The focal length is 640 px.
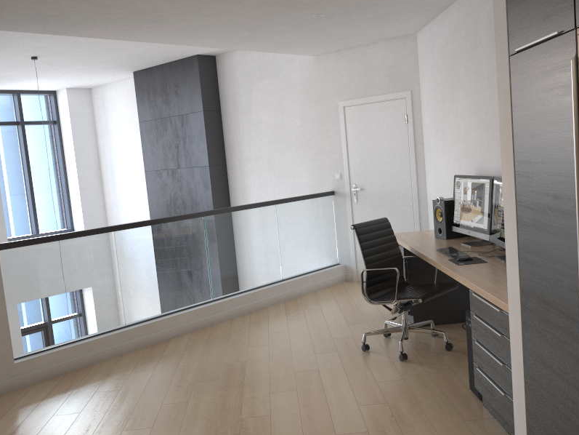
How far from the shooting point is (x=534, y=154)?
2.64 meters

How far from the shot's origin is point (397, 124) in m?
7.03

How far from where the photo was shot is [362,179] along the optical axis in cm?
744

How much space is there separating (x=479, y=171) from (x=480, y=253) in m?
0.85

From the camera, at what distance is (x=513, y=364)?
306cm

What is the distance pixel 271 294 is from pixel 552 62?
15.8ft

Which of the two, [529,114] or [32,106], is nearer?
[529,114]

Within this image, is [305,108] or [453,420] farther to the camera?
[305,108]

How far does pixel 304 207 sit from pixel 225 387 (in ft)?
10.7

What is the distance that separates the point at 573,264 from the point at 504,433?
1.39 m

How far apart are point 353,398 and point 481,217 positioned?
5.55 ft

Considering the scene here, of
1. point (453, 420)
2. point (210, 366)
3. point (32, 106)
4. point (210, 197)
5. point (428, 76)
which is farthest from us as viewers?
point (32, 106)

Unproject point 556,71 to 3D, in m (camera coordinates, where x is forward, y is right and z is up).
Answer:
(2.39, 0.99, 0.54)

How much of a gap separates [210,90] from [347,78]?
2.22m

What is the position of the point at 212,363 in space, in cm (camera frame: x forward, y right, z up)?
(504, -61, -115)

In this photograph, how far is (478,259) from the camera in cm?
434

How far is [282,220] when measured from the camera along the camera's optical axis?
7.12 meters

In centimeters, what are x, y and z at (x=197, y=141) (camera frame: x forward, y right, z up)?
(885, -126, 104)

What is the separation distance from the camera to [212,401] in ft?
13.9

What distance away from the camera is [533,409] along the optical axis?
9.43ft

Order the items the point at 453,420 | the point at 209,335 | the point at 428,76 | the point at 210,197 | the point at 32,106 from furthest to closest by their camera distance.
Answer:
the point at 32,106 > the point at 210,197 > the point at 428,76 > the point at 209,335 > the point at 453,420

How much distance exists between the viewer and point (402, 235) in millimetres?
5885

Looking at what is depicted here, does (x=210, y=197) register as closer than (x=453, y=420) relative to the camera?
No
